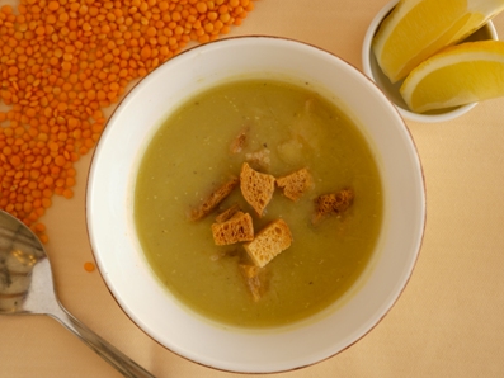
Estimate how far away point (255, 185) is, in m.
0.585
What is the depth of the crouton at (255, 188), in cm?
59.0
